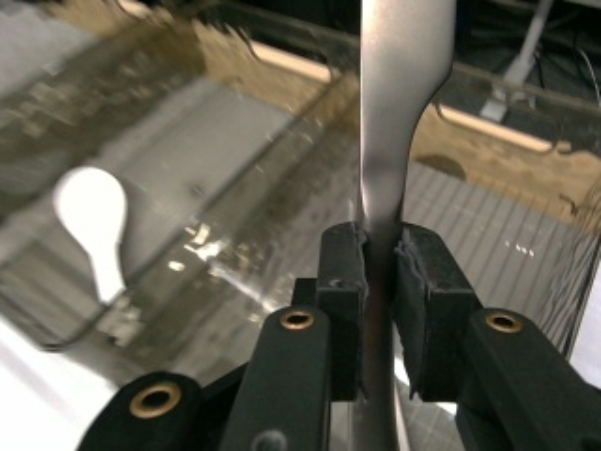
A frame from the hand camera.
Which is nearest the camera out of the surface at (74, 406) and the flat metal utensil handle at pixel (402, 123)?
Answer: The flat metal utensil handle at pixel (402, 123)
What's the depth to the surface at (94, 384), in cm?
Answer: About 24.5 cm
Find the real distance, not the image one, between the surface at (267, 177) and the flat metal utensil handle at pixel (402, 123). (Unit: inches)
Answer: About 5.8 in
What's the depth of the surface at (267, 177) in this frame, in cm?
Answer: About 22.6 cm
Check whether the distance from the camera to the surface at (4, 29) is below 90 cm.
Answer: Yes
